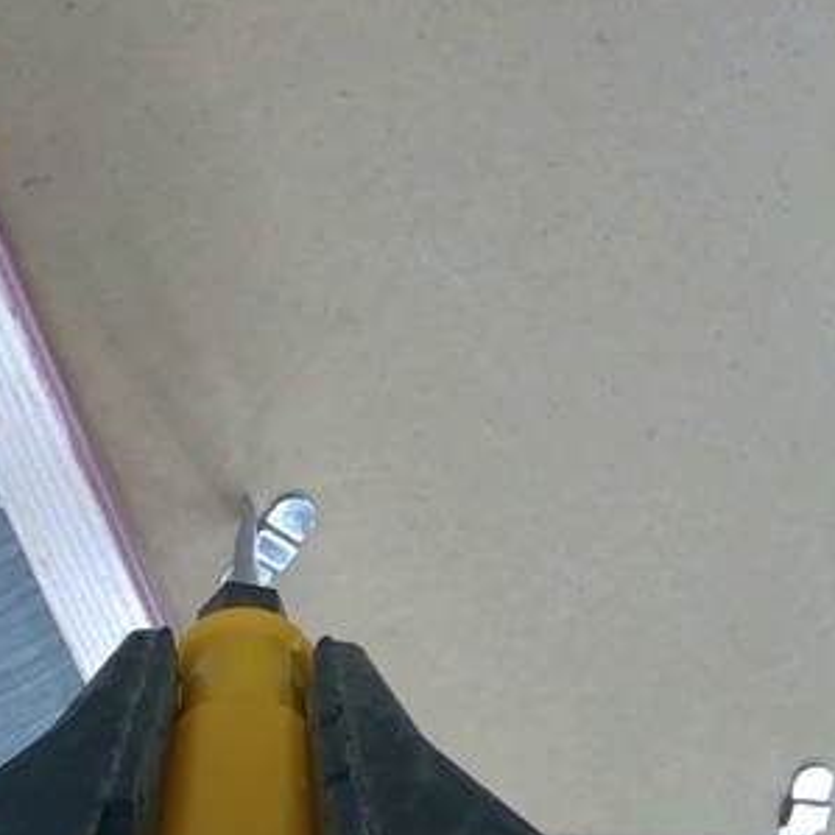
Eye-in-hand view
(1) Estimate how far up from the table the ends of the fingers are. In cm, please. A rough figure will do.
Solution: Roughly 7 cm.
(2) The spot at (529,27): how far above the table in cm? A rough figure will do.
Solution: Roughly 0 cm.
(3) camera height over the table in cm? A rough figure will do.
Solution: Roughly 21 cm.
